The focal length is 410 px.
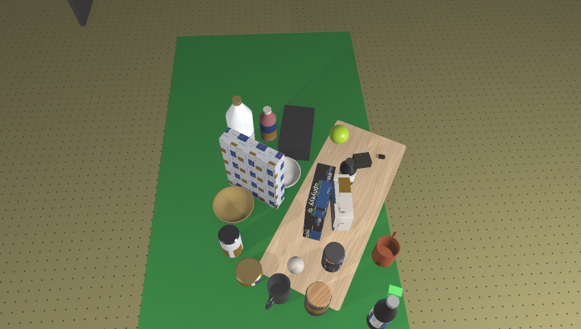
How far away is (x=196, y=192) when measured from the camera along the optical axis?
1.460 meters

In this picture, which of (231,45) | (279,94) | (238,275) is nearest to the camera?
(238,275)

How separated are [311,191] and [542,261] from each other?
1.487 metres

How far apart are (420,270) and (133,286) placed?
1.375 metres

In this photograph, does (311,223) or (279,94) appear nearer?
(311,223)

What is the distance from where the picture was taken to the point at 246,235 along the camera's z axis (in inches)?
54.14

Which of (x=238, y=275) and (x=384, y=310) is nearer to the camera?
(x=384, y=310)

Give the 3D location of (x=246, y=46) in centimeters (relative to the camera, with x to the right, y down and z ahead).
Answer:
(-20.2, -54.1, 187.1)

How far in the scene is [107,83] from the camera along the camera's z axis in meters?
2.626

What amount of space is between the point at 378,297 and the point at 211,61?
1.203m

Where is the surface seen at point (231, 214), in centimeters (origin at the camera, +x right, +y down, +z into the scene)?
(-20.2, 17.2, 141.2)

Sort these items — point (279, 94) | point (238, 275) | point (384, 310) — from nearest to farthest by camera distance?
point (384, 310)
point (238, 275)
point (279, 94)

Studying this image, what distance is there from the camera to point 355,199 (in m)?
1.452

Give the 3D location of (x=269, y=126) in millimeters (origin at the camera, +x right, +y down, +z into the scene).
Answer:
(-77, -140, 1509)

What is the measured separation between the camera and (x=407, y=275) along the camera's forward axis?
1975 mm

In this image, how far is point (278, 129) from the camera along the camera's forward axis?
1.616 metres

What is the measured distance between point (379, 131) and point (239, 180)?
1276 millimetres

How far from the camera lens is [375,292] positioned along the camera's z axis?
1.278m

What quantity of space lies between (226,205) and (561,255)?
1.717 m

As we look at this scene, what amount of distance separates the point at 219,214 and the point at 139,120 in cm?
133.8

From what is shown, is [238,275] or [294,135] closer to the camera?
[238,275]

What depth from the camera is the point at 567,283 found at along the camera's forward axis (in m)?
1.964

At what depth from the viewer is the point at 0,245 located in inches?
80.19
